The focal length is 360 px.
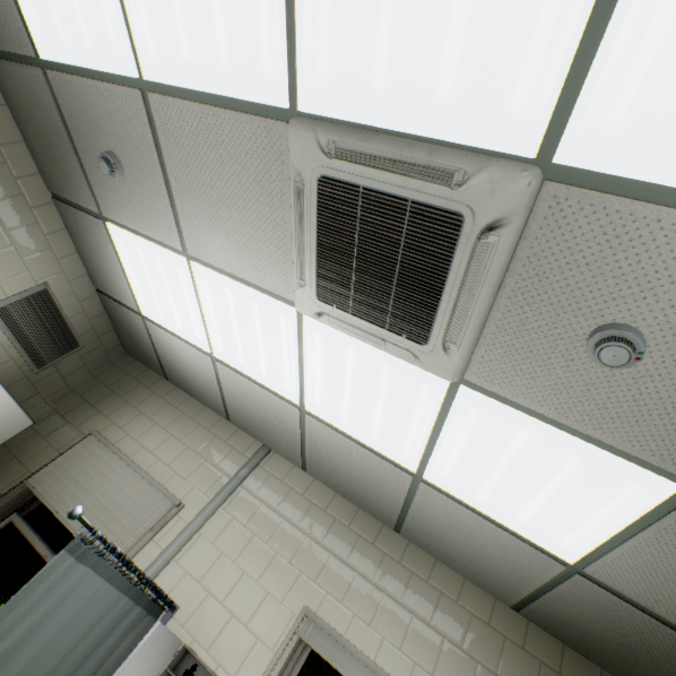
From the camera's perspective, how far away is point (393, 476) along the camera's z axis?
8.68 feet

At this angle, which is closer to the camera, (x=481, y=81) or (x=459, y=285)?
(x=481, y=81)

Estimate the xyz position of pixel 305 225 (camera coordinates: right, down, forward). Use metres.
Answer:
(-0.15, -0.53, 1.73)

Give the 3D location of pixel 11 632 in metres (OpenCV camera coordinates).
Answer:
(-1.19, 1.07, 1.32)

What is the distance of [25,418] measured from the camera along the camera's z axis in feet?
10.8

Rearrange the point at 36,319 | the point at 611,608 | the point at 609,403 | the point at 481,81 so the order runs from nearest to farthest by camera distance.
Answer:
the point at 481,81
the point at 609,403
the point at 611,608
the point at 36,319

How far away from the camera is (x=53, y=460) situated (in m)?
3.46

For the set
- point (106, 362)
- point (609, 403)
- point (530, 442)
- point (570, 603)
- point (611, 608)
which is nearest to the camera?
point (609, 403)

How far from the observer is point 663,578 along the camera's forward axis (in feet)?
5.78

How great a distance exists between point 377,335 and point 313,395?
38.6 inches

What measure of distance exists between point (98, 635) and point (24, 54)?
3.44 meters

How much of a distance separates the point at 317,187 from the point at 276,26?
1.88 ft

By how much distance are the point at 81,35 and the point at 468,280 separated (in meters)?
2.41

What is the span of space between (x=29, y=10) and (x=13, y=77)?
0.71m

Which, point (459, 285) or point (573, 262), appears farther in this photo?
point (459, 285)

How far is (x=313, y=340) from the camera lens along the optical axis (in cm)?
230

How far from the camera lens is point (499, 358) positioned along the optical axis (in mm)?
1611

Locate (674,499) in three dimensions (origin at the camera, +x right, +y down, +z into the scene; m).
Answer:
(1.43, 0.69, 1.52)

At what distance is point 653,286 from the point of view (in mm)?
1148

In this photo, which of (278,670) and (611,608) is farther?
(278,670)

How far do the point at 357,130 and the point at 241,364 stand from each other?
2.11 metres

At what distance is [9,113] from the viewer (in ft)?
9.40

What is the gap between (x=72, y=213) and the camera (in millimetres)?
3233
